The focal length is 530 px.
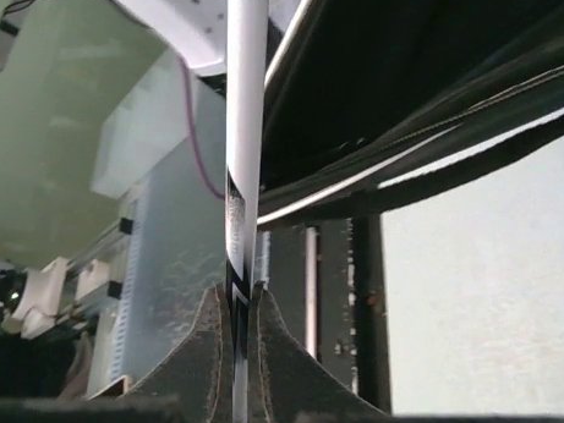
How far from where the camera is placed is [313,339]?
1.614ft

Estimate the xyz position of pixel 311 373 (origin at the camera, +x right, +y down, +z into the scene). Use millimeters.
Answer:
(5, 27, 87)

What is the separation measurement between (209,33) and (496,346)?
1.118 ft

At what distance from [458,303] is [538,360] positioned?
0.07 m

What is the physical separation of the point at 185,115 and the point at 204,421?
86.0 centimetres

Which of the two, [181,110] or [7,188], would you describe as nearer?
[181,110]

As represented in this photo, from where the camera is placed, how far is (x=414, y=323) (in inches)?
16.41

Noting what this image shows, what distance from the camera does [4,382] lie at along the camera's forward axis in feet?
3.13

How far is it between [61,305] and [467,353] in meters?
0.87

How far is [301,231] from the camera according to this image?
22.10 inches

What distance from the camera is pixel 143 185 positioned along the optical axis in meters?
0.97

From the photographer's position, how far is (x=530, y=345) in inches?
13.57

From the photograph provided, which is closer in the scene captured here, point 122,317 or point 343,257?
point 343,257

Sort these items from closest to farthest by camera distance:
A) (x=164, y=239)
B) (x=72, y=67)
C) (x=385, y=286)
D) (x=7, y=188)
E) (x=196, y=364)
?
(x=196, y=364), (x=385, y=286), (x=164, y=239), (x=72, y=67), (x=7, y=188)

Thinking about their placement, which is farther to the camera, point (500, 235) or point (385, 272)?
point (385, 272)

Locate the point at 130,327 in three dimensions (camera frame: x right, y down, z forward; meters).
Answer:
(-0.236, 0.179, 0.796)

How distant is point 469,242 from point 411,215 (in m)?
0.06

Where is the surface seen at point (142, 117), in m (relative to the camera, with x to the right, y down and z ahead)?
(-0.251, -0.167, 0.941)

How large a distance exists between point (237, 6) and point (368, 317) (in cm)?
39.5

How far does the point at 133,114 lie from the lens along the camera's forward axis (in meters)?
0.98

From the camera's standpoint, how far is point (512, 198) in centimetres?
39.4

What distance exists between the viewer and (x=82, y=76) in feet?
4.68

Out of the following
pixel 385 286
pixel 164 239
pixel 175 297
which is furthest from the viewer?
pixel 164 239
